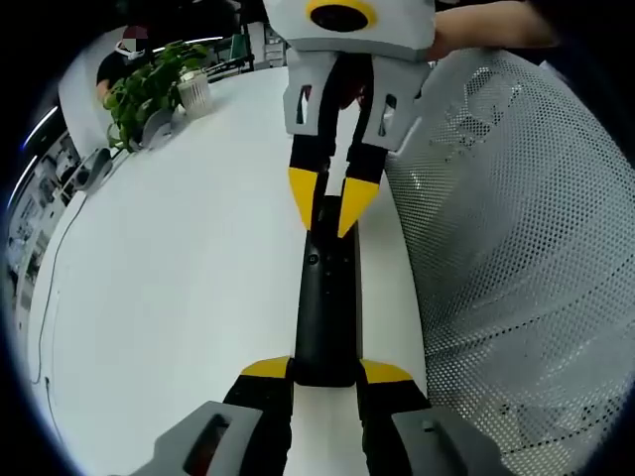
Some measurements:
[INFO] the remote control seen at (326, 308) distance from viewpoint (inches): 5
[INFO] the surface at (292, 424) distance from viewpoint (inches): 4
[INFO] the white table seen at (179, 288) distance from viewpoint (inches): 6
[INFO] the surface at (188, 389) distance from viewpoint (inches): 4
